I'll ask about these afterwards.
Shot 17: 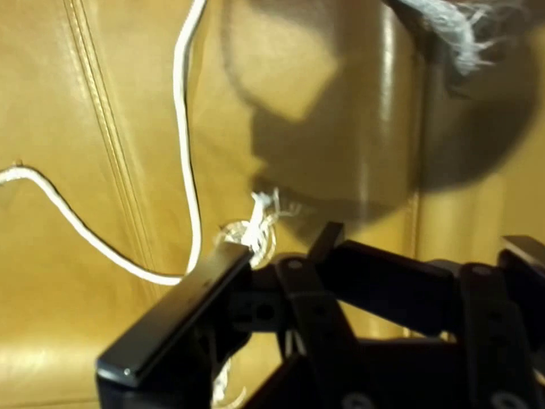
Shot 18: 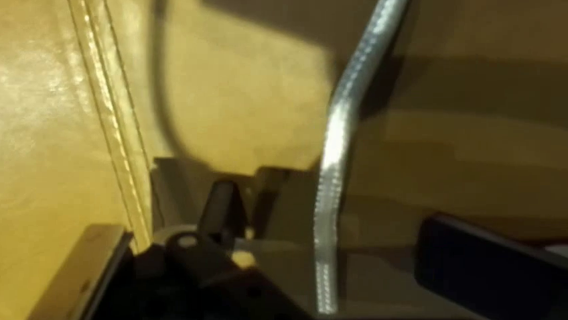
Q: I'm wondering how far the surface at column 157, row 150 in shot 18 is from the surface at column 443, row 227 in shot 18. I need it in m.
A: About 0.09 m.
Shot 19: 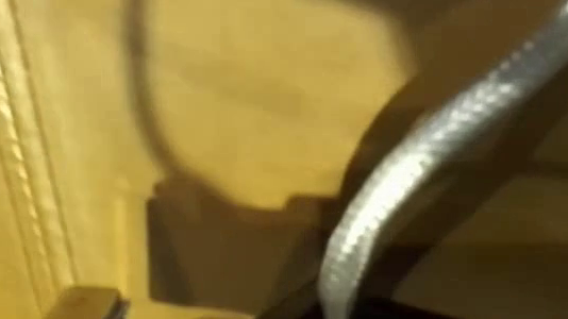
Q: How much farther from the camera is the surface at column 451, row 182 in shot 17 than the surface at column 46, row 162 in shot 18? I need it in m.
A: 0.13 m.
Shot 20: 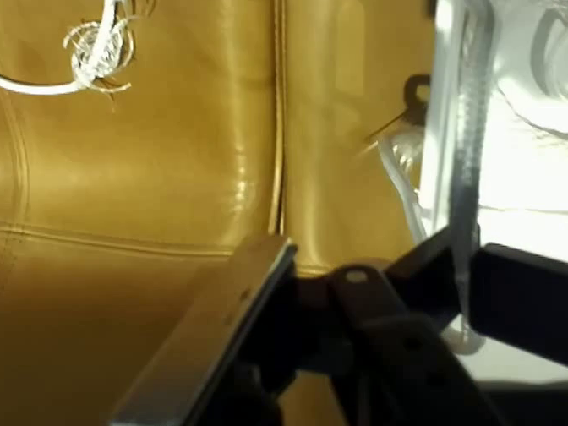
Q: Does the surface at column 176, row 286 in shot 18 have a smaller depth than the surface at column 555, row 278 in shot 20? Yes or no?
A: Yes.
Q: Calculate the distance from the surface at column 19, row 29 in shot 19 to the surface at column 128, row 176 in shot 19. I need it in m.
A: About 0.04 m.
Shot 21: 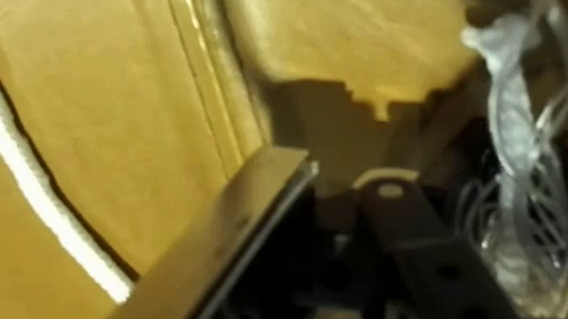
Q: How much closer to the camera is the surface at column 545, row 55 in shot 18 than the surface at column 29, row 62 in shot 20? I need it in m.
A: 0.32 m.
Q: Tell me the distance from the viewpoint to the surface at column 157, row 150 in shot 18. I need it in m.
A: About 0.15 m.
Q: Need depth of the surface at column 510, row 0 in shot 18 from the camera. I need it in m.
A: About 0.13 m.
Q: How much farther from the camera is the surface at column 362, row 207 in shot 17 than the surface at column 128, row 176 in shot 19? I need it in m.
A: 0.12 m.
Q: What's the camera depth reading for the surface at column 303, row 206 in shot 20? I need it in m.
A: About 0.45 m.
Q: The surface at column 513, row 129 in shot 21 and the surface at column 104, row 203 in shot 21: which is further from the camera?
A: The surface at column 104, row 203 in shot 21.
